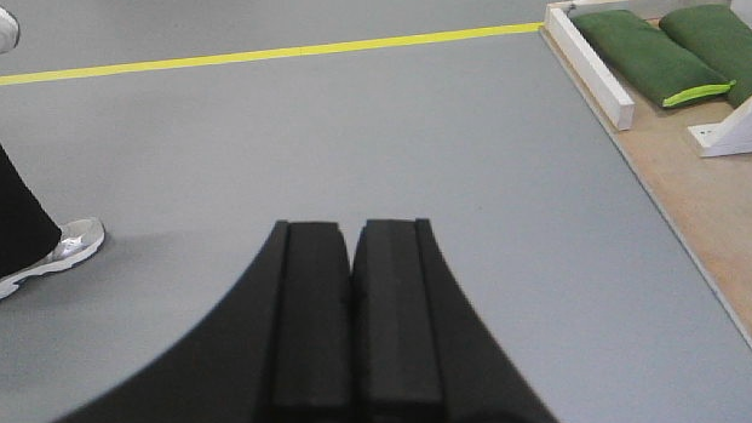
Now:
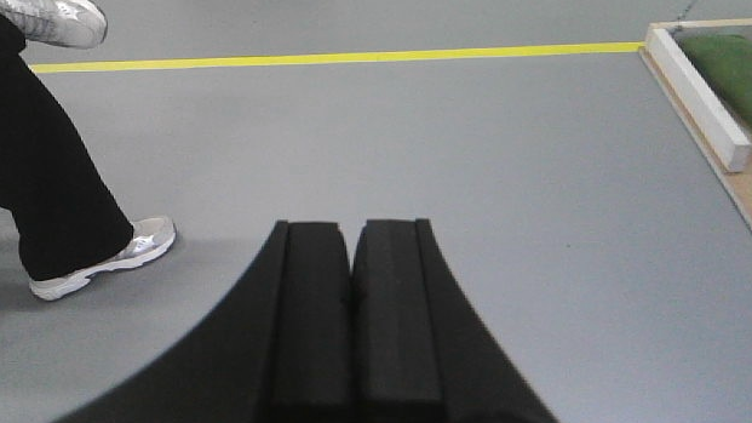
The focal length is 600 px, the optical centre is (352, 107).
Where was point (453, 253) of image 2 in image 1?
hidden
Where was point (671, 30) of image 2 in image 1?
[565, 9]
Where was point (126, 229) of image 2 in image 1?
[53, 232]
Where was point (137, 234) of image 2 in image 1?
[65, 236]
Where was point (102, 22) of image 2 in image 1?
[14, 26]
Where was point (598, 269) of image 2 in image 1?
[507, 226]
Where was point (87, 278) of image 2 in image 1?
[16, 283]
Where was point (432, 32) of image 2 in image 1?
[351, 24]
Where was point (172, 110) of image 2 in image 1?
[96, 117]
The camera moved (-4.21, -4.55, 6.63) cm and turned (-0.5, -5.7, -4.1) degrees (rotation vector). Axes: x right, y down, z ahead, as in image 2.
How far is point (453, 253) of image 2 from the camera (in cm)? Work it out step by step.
Same point in image 1: hidden, so can't triangulate
Depth ≈ 123.3 cm
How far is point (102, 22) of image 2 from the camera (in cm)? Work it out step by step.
Same point in image 1: (14, 26)
Lens distortion: small
With the camera's turn undone = (14, 26) rotated by (0.5, 5.7, 4.1) degrees = (95, 4)
Parallax in y = 4 - 22 = -18 px
Pixels from centre = 4 - 107 = -103 px
Depth = (focal length · move down - pixels from centre · move ahead) / parallax = (600 · (-4.55) - (-103) · 6.63) / (-18) = (-2730 - (-682.89)) / (-18) = -2047.11 / (-18) = 113.7 cm
